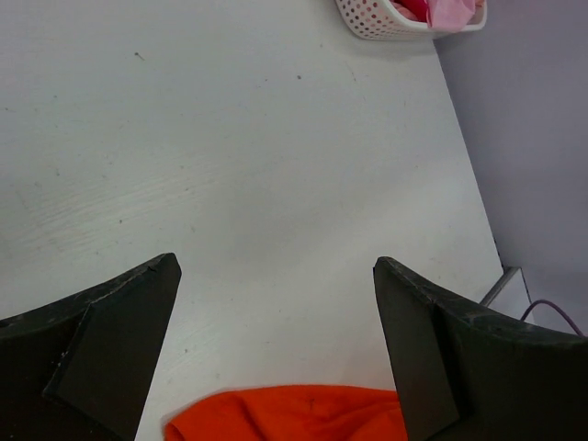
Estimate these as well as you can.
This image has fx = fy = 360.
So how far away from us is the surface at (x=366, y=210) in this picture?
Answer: 53.0 cm
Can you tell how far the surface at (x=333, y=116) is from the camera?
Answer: 51.0 cm
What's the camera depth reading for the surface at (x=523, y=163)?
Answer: 72.3 cm
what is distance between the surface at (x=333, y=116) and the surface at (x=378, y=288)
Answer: 40.6 cm
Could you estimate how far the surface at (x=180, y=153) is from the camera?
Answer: 36.8 cm
